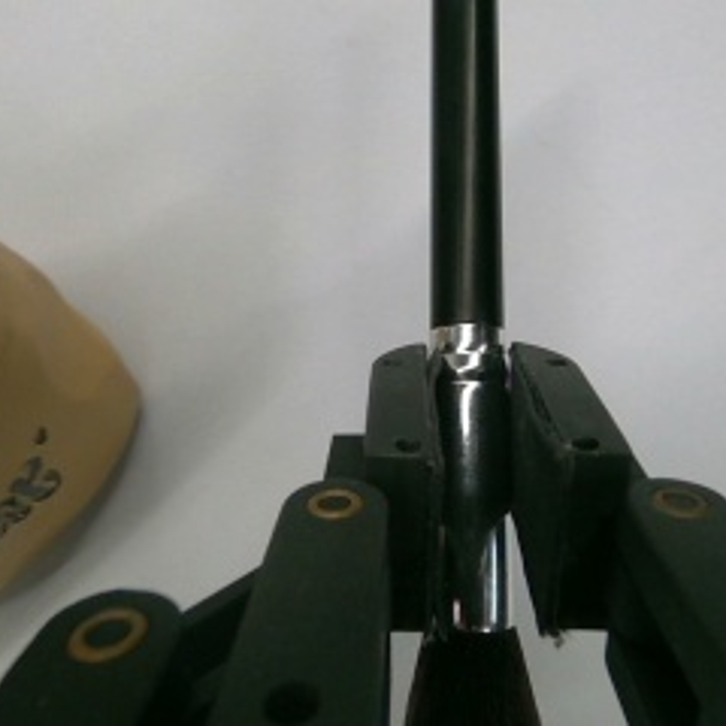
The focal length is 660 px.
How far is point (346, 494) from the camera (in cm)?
7.2
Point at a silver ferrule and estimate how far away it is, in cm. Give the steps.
Position in the image: (470, 376)
Edges: (468, 324), (480, 630)
Span in the image = √((480 − 468)² + (630 − 324)²) = 306 px
Actual span ≈ 4.0 cm
Depth = focal length × actual span / span in the image = 660 × 4.0 / 306 = 8.6 cm
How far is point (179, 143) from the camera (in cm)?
18.4
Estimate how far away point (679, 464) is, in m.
0.156
